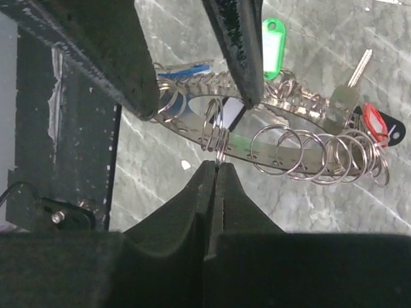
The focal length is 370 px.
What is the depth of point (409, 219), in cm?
30.1
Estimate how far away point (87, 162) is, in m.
0.375
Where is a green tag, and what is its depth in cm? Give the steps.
Location: (273, 36)
Edge pixels: (274, 18), (274, 78)
Size in the image = 78 - 18 = 60 px
Actual size ≈ 4.8 cm
Distance from the camera = focal length · actual size / size in the image = 370 · 4.8 / 60 = 29.6 cm
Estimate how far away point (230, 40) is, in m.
0.092
